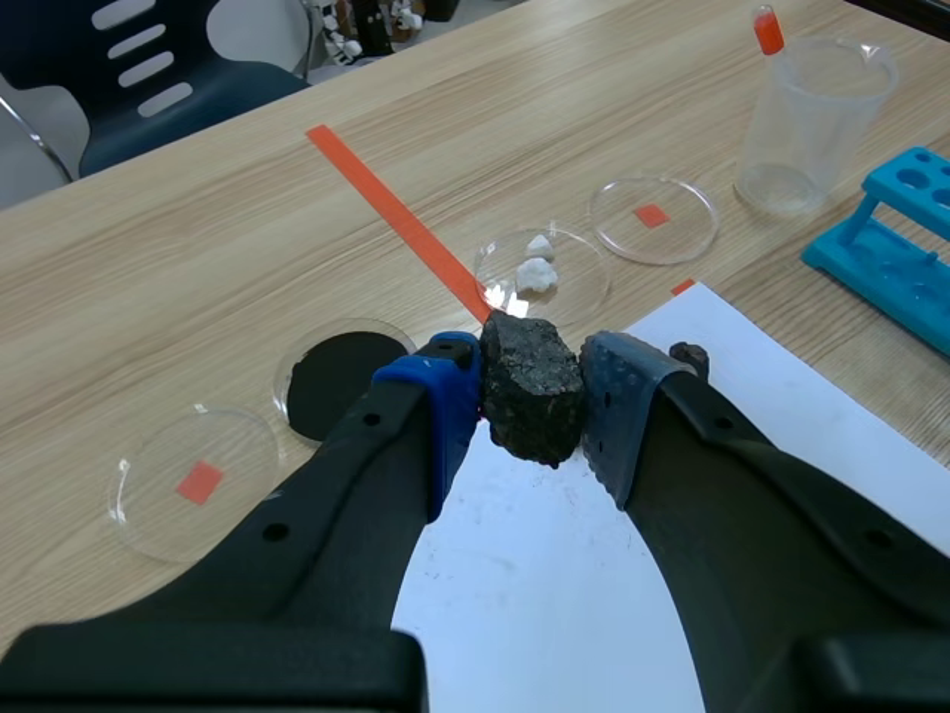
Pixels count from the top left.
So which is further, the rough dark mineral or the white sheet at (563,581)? The white sheet is the farther one.
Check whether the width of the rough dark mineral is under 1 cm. no
